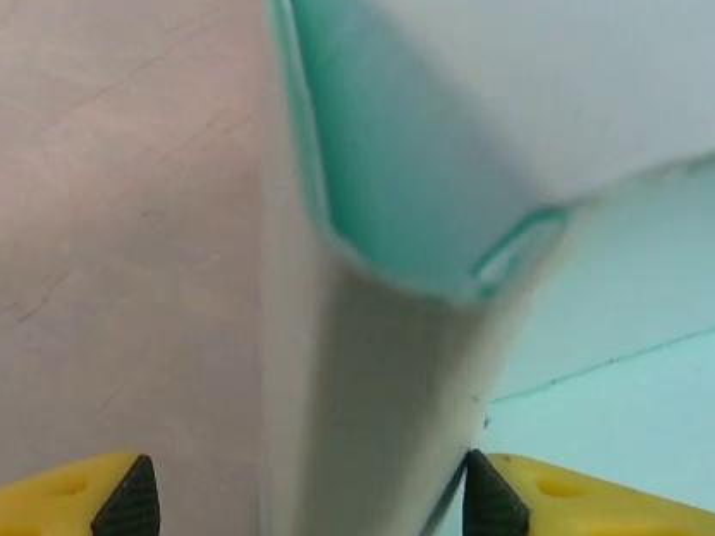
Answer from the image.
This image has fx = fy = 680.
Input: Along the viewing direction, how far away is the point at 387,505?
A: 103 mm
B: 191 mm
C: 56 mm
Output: A: 103 mm
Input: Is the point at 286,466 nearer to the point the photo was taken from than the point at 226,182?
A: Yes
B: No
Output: A: Yes
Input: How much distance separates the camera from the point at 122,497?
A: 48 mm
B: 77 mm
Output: B: 77 mm
